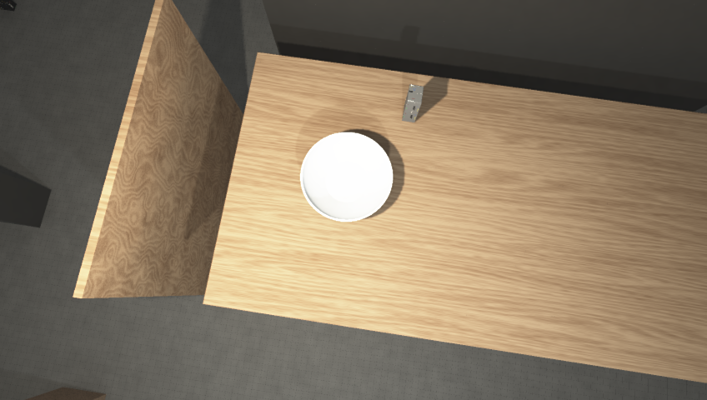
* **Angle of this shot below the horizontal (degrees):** 78°
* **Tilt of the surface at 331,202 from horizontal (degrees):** 36°
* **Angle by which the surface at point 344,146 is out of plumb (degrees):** 47°
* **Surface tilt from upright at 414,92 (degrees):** 90°
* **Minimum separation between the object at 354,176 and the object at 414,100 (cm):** 11.9 cm
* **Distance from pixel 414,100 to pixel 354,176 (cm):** 25.9 cm
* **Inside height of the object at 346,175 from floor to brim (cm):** 6.1 cm
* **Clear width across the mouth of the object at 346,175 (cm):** 23.4 cm
